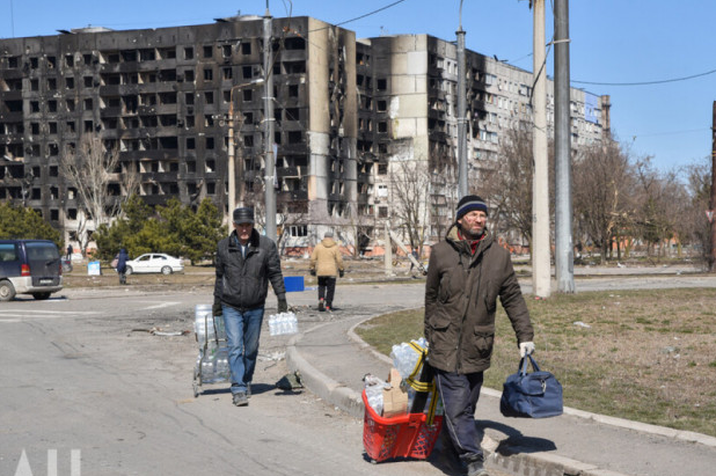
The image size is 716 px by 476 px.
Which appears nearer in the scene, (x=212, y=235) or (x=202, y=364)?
(x=202, y=364)

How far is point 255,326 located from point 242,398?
77 cm

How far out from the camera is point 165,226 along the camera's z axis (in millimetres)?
64285

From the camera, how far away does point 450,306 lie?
6.23m

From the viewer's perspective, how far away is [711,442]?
21.5 ft

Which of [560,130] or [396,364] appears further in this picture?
[560,130]

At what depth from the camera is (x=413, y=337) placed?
14090mm

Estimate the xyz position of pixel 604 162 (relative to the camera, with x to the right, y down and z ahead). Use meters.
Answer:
(16.02, -4.90, 58.59)

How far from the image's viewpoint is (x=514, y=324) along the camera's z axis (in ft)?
20.8

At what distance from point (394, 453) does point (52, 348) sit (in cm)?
987

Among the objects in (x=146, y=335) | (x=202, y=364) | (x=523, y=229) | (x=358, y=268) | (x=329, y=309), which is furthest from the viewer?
(x=358, y=268)

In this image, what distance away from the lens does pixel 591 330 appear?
14779 mm

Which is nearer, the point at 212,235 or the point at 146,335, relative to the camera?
the point at 146,335

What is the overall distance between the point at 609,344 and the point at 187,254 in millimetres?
53935

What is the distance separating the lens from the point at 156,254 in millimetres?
60257

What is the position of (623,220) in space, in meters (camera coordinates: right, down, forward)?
(17.18, -1.12, 58.13)

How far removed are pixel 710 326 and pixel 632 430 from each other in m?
9.09

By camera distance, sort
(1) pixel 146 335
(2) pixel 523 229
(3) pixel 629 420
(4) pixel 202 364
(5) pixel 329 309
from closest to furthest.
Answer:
1. (3) pixel 629 420
2. (4) pixel 202 364
3. (1) pixel 146 335
4. (5) pixel 329 309
5. (2) pixel 523 229

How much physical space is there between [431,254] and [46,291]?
976 inches

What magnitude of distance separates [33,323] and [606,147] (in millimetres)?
49498

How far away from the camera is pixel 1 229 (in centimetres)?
6205

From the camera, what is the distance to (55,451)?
23.5ft

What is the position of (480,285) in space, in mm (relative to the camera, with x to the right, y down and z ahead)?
(840, 327, 6187)
